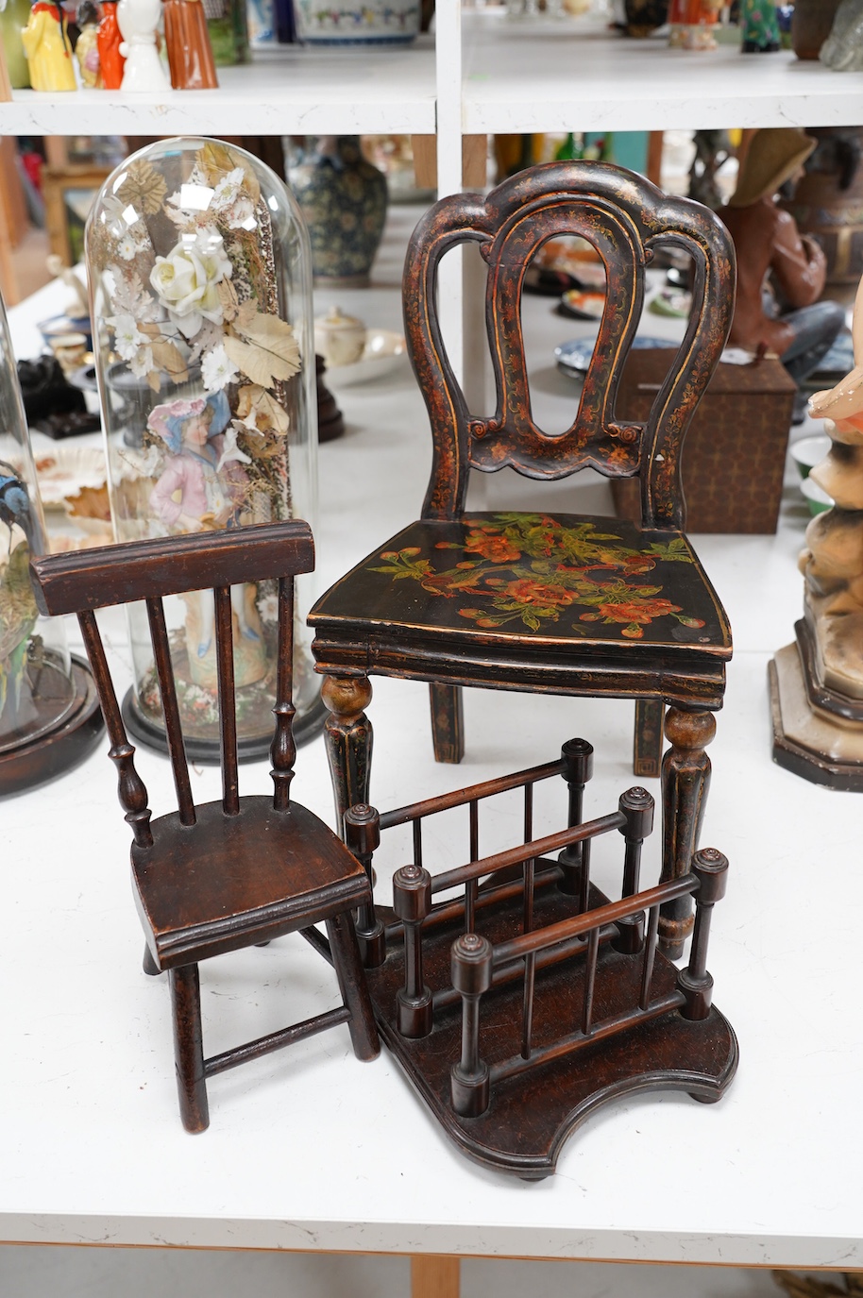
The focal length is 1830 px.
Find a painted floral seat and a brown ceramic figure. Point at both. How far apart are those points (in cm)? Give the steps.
Painted floral seat: pixel (549, 558), depth ≈ 114.8 cm
Brown ceramic figure: pixel (777, 260), depth ≈ 172.0 cm
Gap in the image plane ≈ 39.7 cm
Depth gap = 172.0 − 114.8 = 57.2 cm
Total distance = √(gap in the image plane² + depth gap²) = √(39.7² + 57.2²) = 69.6 cm
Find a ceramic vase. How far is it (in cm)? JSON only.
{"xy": [340, 207], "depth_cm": 206.9}
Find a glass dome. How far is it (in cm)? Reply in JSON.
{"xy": [205, 402], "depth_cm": 123.7}
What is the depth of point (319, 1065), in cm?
106.9
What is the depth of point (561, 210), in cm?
117.3
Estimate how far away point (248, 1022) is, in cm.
109.3
